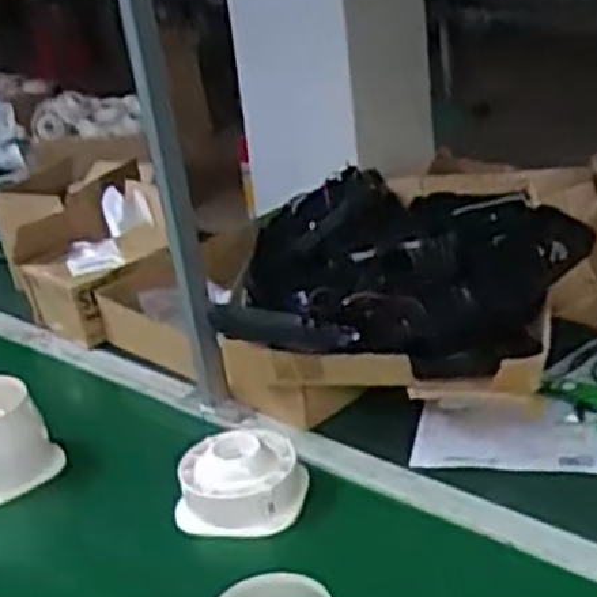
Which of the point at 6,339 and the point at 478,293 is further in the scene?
the point at 6,339

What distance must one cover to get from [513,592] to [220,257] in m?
0.753

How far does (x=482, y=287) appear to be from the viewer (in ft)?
3.898

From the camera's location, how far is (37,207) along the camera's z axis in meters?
1.547

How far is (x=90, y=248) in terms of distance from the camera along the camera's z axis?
1490 mm

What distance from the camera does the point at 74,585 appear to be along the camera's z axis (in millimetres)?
1134

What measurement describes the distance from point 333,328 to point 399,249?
20.3 cm

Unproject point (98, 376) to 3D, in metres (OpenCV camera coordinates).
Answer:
(-0.264, 0.104, 1.382)

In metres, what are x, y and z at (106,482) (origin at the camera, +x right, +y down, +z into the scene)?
(-0.215, 0.207, 1.161)

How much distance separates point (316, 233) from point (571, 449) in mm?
417

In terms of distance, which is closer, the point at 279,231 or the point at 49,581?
the point at 49,581

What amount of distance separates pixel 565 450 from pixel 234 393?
381mm

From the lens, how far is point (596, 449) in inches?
42.60

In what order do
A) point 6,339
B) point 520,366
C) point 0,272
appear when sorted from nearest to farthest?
1. point 520,366
2. point 6,339
3. point 0,272

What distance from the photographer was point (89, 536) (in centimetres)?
115.0

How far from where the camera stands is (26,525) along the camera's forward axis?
118.9 centimetres

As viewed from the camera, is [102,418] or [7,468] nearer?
[7,468]

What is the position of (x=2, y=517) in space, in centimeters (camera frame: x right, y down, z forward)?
(-34.0, 25.3, 119.5)

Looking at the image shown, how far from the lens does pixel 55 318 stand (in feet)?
4.726

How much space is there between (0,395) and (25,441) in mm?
65

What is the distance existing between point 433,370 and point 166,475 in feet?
1.060

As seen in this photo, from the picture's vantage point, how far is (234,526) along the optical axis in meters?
1.058

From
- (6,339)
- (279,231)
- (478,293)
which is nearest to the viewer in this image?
(478,293)
